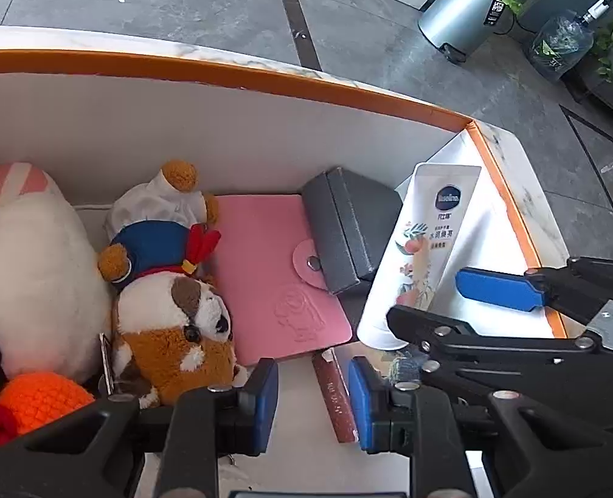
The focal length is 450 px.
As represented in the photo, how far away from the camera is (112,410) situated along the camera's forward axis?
8.6 cm

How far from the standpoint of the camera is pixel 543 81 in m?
2.099

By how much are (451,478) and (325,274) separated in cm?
20.7

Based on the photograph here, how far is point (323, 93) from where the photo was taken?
0.691 feet

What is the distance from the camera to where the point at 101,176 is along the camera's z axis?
8.20 inches

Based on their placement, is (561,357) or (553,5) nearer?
(561,357)

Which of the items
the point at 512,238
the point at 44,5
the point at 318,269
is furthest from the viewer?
the point at 44,5

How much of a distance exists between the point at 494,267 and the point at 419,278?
0.185ft

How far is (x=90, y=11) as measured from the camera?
2.774 feet

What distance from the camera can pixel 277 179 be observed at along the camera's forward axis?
0.270 m

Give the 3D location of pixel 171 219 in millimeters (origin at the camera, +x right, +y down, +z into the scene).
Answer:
(-64, -14, 209)

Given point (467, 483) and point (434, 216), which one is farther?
point (434, 216)

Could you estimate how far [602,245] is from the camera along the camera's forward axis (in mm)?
1571

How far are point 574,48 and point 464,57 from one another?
958 mm

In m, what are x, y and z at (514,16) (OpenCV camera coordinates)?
(1.112, -1.268, 2.035)

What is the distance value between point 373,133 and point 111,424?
0.701 ft

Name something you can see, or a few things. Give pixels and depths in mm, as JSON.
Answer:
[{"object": "grey case", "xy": [350, 228], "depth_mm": 263}, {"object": "brown-and-white plush dog", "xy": [171, 322], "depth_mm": 176}, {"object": "orange knitted toy", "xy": [43, 401], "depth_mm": 121}, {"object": "large white plush", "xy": [19, 273], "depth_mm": 137}, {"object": "pink wallet", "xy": [277, 270], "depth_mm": 260}, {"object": "slim red carton", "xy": [333, 395], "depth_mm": 249}]

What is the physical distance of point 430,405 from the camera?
0.303 ft
